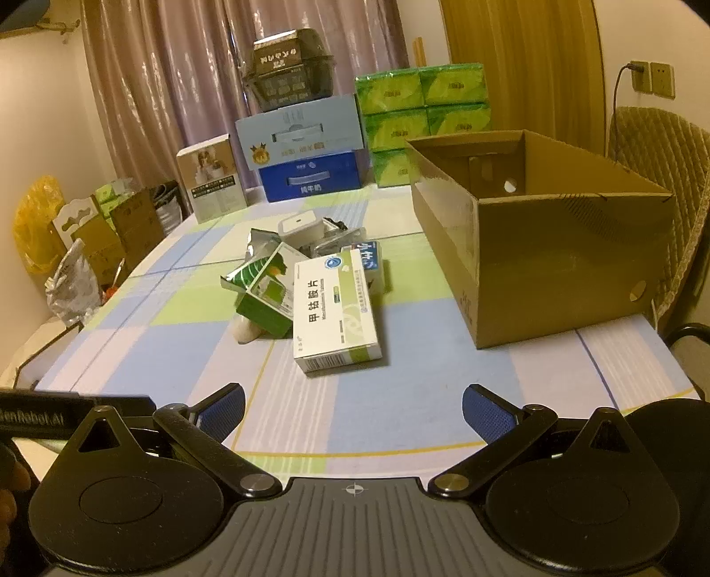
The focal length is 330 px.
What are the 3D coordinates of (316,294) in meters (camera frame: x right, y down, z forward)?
(-0.036, -0.012, 0.312)

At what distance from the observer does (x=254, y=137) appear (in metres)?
0.647

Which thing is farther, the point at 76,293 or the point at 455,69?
the point at 76,293

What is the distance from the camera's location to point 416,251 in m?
0.439

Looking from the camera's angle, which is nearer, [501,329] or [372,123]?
[501,329]

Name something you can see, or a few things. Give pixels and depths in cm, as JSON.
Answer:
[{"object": "cardboard box", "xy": [573, 266], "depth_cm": 22.2}, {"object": "white medicine box", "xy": [335, 311], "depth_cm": 29.5}]

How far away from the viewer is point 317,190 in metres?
0.715

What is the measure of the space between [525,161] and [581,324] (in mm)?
348

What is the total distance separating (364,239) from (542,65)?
0.792 m

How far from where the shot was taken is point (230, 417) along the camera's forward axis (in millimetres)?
111

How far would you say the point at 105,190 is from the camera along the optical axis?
121.8 cm

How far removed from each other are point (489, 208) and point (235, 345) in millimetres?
277

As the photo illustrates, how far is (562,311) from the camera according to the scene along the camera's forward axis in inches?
9.72

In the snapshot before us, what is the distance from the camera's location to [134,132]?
1.477 m

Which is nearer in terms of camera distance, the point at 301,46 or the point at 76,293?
the point at 301,46

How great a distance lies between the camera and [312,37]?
530 mm

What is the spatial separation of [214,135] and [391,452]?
1.827 metres

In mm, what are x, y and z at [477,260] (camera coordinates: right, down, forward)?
(88, -33, 225)
